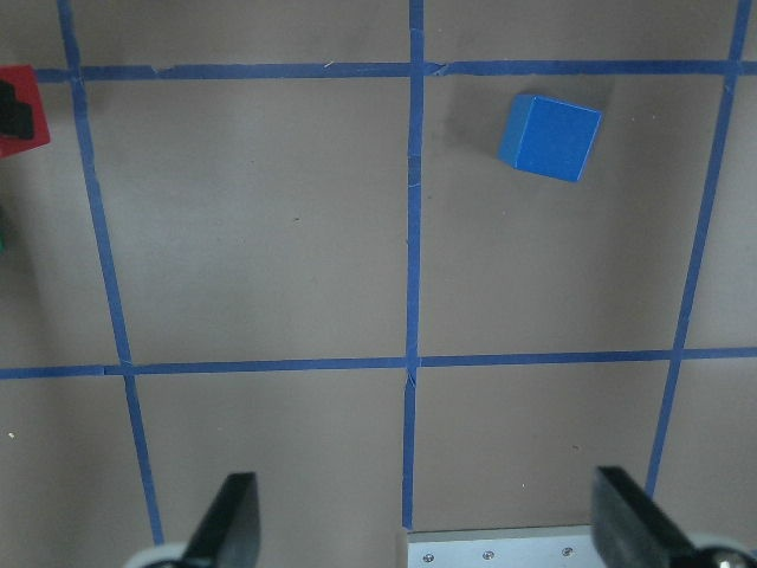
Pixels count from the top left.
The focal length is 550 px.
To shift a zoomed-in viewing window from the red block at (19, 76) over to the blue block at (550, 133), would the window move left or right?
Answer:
right
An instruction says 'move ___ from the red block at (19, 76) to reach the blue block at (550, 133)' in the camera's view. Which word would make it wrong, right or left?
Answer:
left
